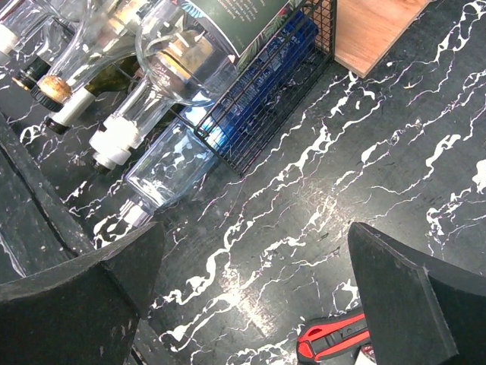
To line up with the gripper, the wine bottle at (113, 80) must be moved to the right in this image.
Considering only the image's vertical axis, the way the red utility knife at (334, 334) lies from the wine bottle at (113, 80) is down.
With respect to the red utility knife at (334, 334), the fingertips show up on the left side of the frame.
